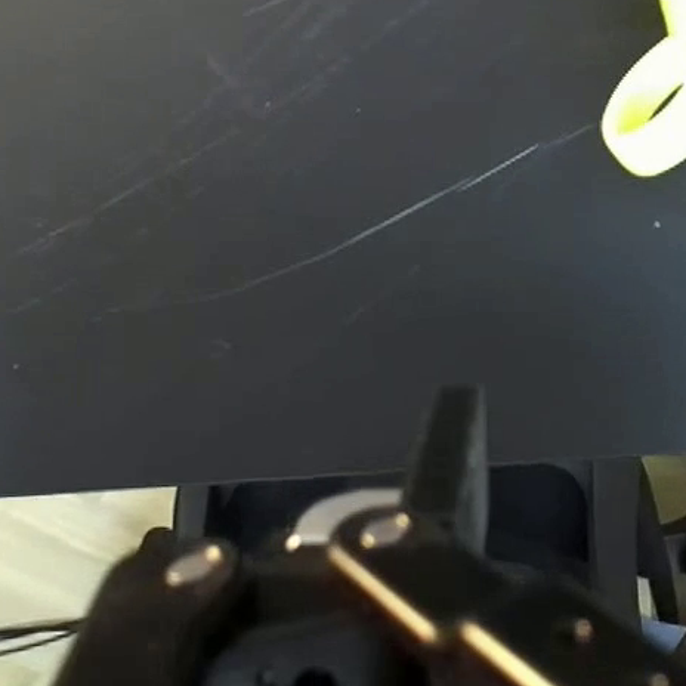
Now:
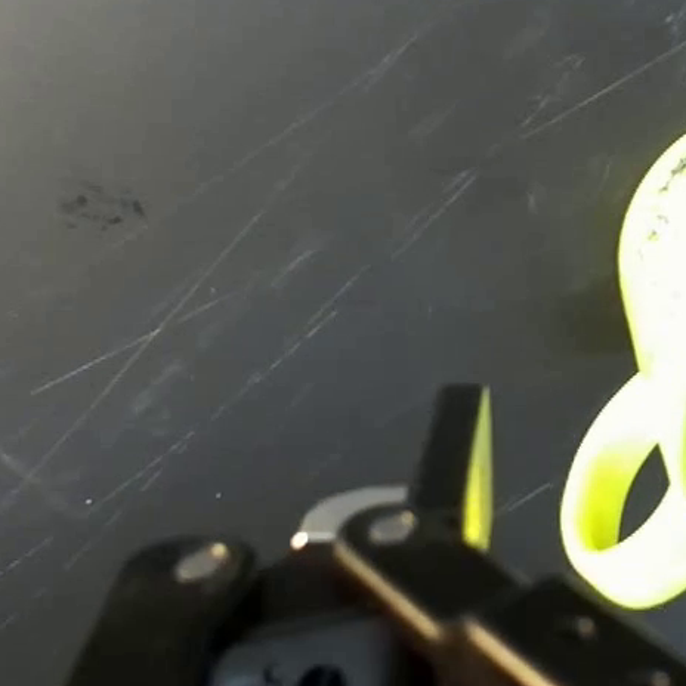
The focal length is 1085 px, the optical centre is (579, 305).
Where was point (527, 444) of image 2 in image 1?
[578, 95]
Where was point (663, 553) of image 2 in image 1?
[670, 135]
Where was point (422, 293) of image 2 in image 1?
out of view
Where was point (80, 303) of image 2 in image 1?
out of view
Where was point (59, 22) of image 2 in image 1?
out of view
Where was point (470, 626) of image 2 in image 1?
on the gripper
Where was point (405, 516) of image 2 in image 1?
on the gripper
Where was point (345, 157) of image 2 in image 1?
out of view
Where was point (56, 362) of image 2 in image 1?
out of view
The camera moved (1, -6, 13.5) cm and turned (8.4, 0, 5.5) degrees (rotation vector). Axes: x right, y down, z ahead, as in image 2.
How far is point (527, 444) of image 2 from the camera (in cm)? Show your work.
Same point in image 1: (578, 95)
Lens distortion: small
With the camera's turn undone = (578, 95) rotated by (-8.4, 0, -5.5) degrees = (566, 257)
Disparity in y = 257 - 444 = -187 px
Pixels from centre = 257 - 305 = -48 px
Depth = (focal length * move down - pixels from centre * move ahead) / disparity = (1085 * (-6) - (-48) * 13.5) / (-187) = (-6510 - (-648)) / (-187) = -5862 / (-187) = 31.3 cm
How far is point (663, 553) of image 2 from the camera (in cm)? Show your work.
Same point in image 1: (670, 135)
Lens distortion: small
With the camera's turn undone = (670, 135) rotated by (-8.4, 0, -5.5) degrees = (660, 287)
Disparity in y = 287 - 553 = -266 px
Pixels from centre = 287 - 305 = -18 px
Depth = (focal length * move down - pixels from centre * move ahead) / disparity = (1085 * (-6) - (-18) * 13.5) / (-266) = (-6510 - (-243)) / (-266) = -6267 / (-266) = 23.6 cm
